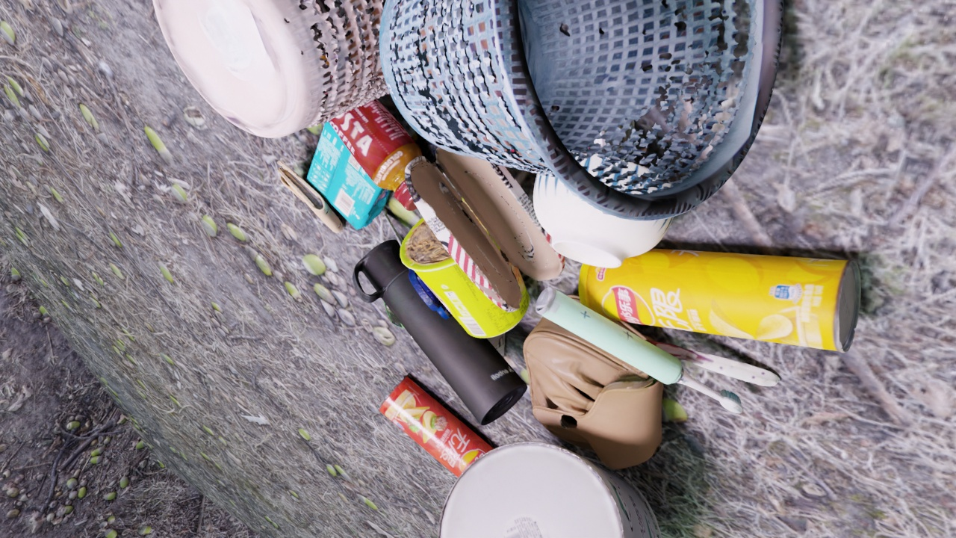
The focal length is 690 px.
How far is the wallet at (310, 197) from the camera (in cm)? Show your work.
Edges: (277, 163), (343, 229)
True span across the view ~ 11.5 cm
Apparent span = sqrt((343 - 277)**2 + (229 - 163)**2) = 93 px
Distance from the camera = focal length * true span / apparent span = 690 * 11.5 / 93 = 85.3 cm
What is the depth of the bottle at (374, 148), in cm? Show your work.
Edges: (339, 116), (414, 209)
True span across the view ~ 11.9 cm
Apparent span = sqrt((414 - 339)**2 + (209 - 116)**2) = 119 px
Distance from the camera = focal length * true span / apparent span = 690 * 11.9 / 119 = 69.0 cm
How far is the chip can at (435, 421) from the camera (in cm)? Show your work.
Edges: (391, 391), (474, 460)
True span across the view ~ 16.4 cm
Apparent span = sqrt((474 - 391)**2 + (460 - 391)**2) = 108 px
Distance from the camera = focal length * true span / apparent span = 690 * 16.4 / 108 = 104.8 cm
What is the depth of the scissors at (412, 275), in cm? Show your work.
Edges: (384, 214), (449, 318)
True span across the view ~ 14.2 cm
Apparent span = sqrt((449 - 384)**2 + (318 - 214)**2) = 123 px
Distance from the camera = focal length * true span / apparent span = 690 * 14.2 / 123 = 79.7 cm
